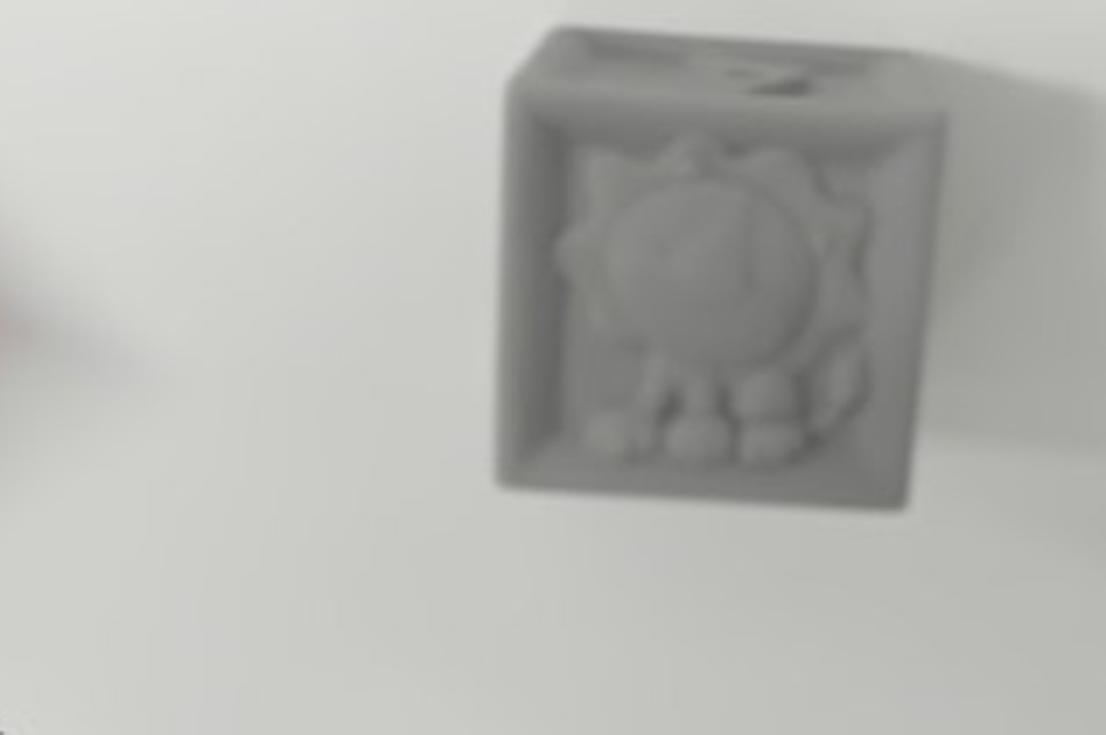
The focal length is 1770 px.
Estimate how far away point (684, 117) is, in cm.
21.9
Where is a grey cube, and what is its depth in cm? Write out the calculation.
Pixel: (722, 197)
Edges: (506, 254), (928, 280)
Size in the image = sqrt((928 - 506)^2 + (280 - 254)^2) = 423 px
True size: about 5.3 cm
Depth = focal length * true size / size in the image = 1770 * 5.3 / 423 = 22.2 cm
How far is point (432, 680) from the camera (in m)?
0.29
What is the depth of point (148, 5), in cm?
26.3
